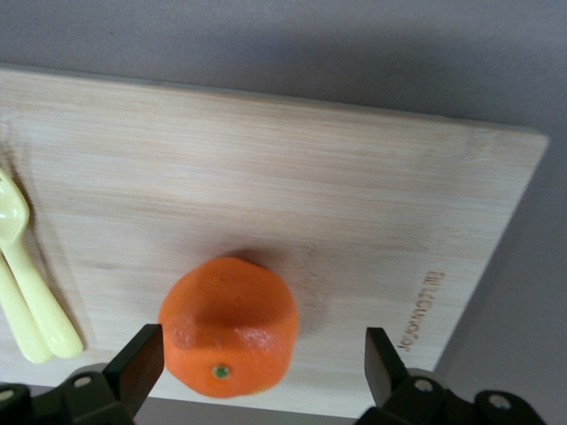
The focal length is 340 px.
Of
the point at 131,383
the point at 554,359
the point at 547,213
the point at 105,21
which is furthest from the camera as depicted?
the point at 554,359

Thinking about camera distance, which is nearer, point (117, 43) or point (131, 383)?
point (131, 383)

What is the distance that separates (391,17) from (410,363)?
0.707 ft

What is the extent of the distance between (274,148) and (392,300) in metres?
0.12

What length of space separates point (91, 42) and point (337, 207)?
0.462ft

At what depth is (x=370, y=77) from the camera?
160 millimetres

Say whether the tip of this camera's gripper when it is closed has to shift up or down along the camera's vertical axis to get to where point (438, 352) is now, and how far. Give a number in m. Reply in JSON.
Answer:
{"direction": "down", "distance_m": 0.032}

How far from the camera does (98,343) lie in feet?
0.79

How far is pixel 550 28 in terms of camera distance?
149mm

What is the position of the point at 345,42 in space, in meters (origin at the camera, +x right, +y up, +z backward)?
(0.027, 0.078, -0.154)

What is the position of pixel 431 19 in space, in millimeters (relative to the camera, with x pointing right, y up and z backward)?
(63, 86, -148)

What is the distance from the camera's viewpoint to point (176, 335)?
0.526ft

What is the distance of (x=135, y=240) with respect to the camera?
195 millimetres

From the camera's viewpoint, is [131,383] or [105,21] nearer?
[131,383]

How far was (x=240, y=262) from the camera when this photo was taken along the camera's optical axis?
185mm

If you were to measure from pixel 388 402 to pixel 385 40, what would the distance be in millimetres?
144

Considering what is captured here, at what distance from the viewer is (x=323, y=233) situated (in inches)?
7.43

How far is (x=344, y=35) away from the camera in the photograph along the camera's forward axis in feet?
0.50

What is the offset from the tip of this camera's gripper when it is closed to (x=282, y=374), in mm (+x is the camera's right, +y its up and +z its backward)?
(8, -19, -12)

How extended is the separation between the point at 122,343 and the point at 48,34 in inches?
7.58

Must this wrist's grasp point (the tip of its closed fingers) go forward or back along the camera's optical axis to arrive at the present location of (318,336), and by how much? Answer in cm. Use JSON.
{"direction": "forward", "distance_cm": 6.5}

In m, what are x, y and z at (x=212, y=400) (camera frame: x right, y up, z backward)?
(-0.058, -0.146, -0.269)

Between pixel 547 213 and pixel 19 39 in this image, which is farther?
pixel 547 213

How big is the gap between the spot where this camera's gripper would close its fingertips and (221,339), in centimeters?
2.2

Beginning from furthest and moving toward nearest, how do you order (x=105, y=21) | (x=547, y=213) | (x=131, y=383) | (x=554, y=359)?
(x=554, y=359), (x=547, y=213), (x=105, y=21), (x=131, y=383)

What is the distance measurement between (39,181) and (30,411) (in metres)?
0.12

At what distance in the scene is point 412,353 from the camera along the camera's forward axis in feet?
0.77
